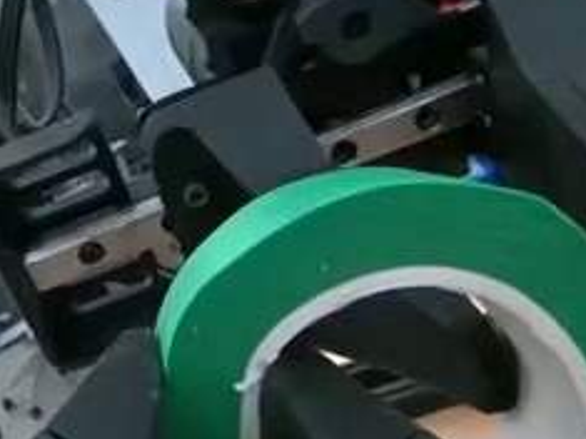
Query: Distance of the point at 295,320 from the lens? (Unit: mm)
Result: Approximately 95 mm.
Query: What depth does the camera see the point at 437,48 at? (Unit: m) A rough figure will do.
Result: Approximately 0.19 m.
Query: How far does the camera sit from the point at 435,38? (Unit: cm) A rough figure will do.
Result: Approximately 19 cm.
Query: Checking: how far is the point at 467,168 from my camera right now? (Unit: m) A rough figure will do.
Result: Approximately 0.19 m.
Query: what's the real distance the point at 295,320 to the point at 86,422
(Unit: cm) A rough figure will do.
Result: Approximately 3 cm.
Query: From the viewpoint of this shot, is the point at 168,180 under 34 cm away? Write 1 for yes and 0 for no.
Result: 1
